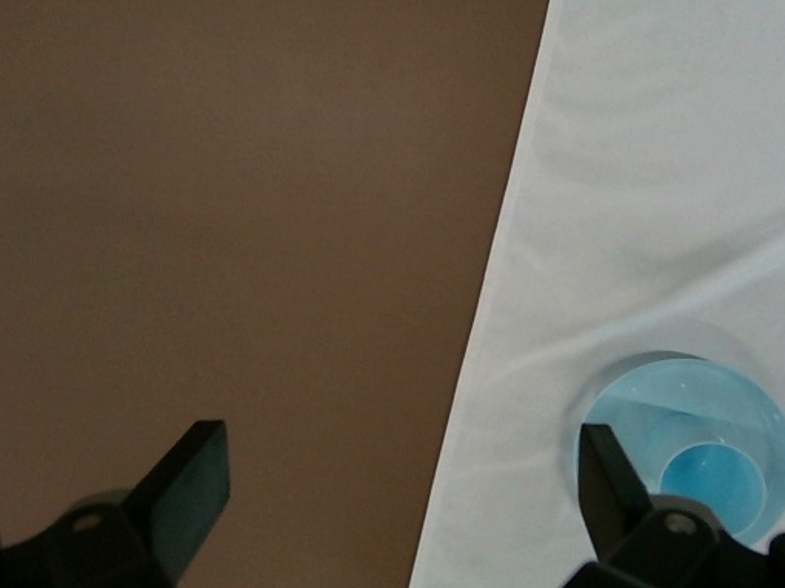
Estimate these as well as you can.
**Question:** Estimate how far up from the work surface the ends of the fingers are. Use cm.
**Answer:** Approximately 37.1 cm.

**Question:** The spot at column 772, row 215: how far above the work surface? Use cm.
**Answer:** Approximately 0.0 cm.

